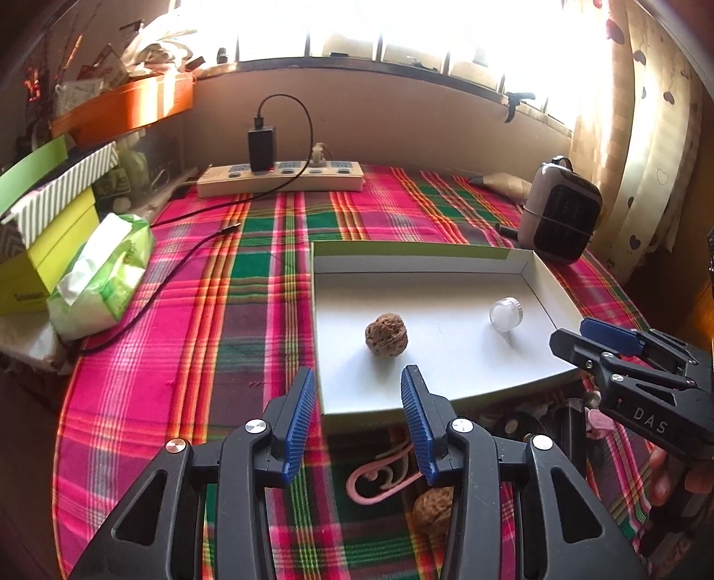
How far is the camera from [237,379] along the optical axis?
6.64 inches

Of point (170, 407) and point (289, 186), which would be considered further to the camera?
point (289, 186)

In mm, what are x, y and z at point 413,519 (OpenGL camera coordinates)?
(32, -121, -117)

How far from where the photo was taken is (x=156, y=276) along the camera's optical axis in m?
0.22

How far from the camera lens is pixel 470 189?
47.8 centimetres

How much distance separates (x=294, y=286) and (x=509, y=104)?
60.6 cm

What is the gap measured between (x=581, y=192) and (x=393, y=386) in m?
0.34

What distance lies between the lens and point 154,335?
180mm

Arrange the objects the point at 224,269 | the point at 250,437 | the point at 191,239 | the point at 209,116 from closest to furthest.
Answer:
the point at 250,437
the point at 224,269
the point at 191,239
the point at 209,116

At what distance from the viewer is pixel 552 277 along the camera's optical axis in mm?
231

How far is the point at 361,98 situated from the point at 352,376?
50.8 cm

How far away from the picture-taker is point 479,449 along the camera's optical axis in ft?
0.21

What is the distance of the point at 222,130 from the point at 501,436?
2.038ft

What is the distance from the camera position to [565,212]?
0.27 m

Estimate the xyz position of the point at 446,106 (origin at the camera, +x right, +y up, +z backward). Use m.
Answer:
(0.183, 0.404, -0.438)

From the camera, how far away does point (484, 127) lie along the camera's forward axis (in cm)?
46.4

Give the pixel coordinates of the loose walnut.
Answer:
[435, 513]

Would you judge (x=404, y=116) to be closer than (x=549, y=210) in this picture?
No
